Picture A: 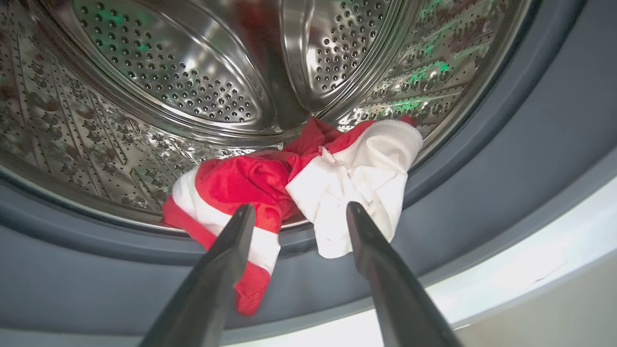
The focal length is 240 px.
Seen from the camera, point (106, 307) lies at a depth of 15 cm.
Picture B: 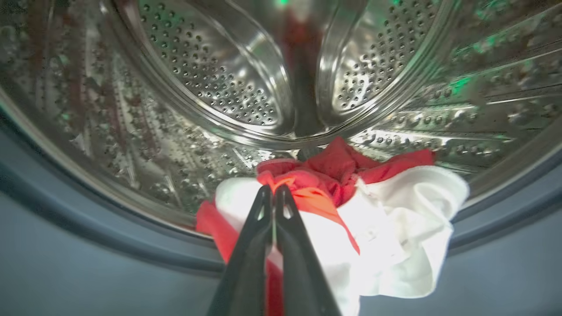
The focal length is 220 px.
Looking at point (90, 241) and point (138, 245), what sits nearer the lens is point (90, 241).
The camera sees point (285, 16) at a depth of 30 cm.
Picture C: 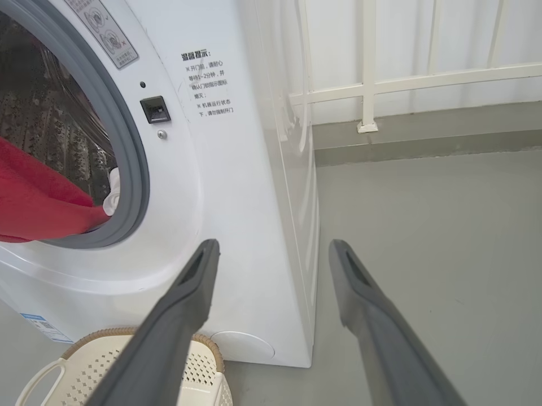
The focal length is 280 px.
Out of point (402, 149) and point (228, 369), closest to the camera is point (228, 369).
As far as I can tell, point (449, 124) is 107 cm from the camera.
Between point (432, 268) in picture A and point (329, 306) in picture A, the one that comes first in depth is point (432, 268) in picture A.
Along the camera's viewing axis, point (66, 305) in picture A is 14 cm out.
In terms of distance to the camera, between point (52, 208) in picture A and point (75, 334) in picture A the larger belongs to point (52, 208) in picture A.
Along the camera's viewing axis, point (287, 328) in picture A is 17 cm out.
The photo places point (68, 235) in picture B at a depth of 13 cm.
